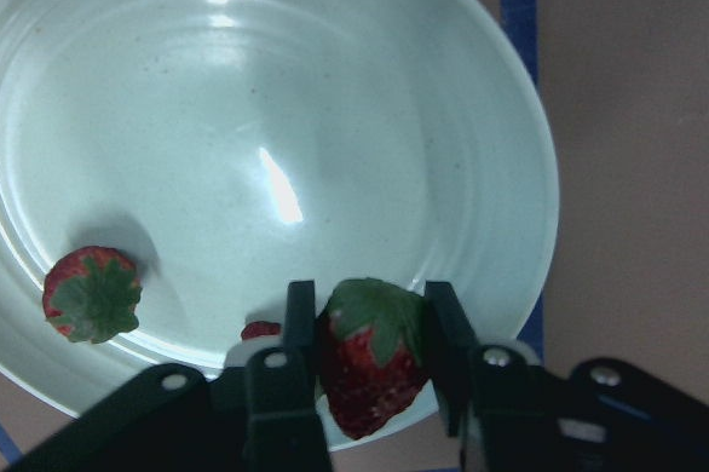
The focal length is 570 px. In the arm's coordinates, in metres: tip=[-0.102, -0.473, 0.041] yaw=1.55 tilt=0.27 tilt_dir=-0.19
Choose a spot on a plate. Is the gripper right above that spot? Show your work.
Plate: at (240, 90)
Where the gripper would land: (372, 316)
Gap right in the picture ≈ -0.039 m
Gap up in the picture ≈ 0.055 m
Picture right, in the arm's axes = (cos(yaw), sin(yaw)) = (cos(1.55), sin(1.55)) = (0.021, 1.000)
Picture up, in the arm's axes = (-sin(yaw), cos(yaw)) = (-1.000, 0.021)
Move = gap right * picture right + gap up * picture up = -0.039 * (0.021, 1.000) + 0.055 * (-1.000, 0.021) = (-0.056, -0.038) m
Goal = tip + move = (-0.102, -0.473) + (-0.056, -0.038) = (-0.158, -0.511) m
Distance to move = sqrt((-0.056)^2 + (-0.038)^2) = 0.068 m
Lined up (within 0.02 m)? 0.068 >= 0.02, so no
